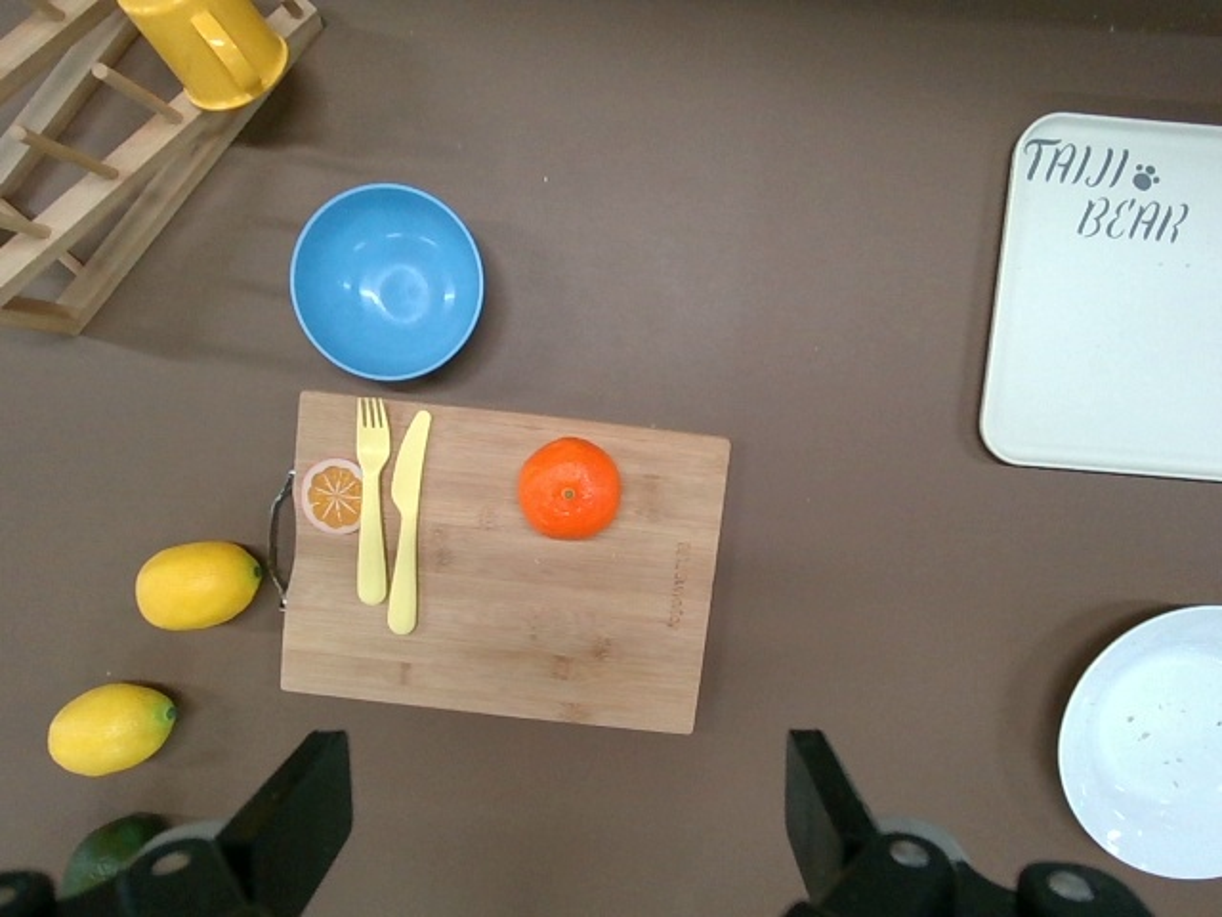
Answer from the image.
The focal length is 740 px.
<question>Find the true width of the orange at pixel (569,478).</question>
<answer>7.1 cm</answer>
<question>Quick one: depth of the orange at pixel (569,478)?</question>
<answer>51.2 cm</answer>
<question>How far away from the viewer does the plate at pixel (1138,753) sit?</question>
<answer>59.5 cm</answer>
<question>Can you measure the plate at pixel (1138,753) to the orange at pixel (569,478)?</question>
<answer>51.5 cm</answer>
